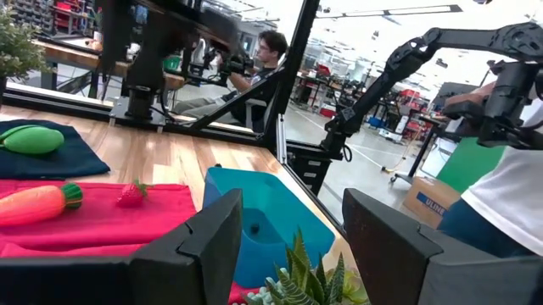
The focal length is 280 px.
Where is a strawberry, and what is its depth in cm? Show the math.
Position in the image: (132, 196)
Opposite edges: (127, 206), (138, 183)
Span in pixels = √((138 - 127)² + (206 - 183)²) = 25 px
Actual span ≈ 3.6 cm
Distance = focal length · actual span / span in pixels = 280 · 3.6 / 25 = 40.3 cm
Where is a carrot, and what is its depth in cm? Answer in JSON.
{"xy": [32, 206], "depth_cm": 30.0}
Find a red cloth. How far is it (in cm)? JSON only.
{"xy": [98, 230], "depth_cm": 32.2}
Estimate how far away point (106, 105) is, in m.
0.710
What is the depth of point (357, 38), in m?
4.303
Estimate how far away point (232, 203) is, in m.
0.089
